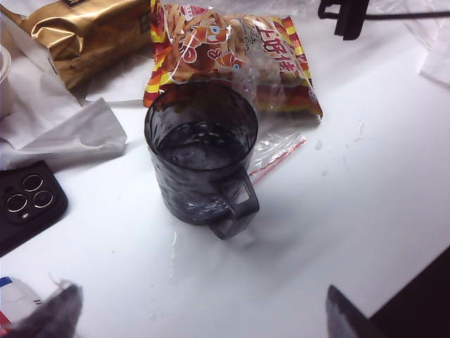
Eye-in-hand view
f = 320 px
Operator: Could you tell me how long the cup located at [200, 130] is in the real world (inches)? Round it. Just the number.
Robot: 5
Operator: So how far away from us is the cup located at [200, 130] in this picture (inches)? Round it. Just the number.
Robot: 11
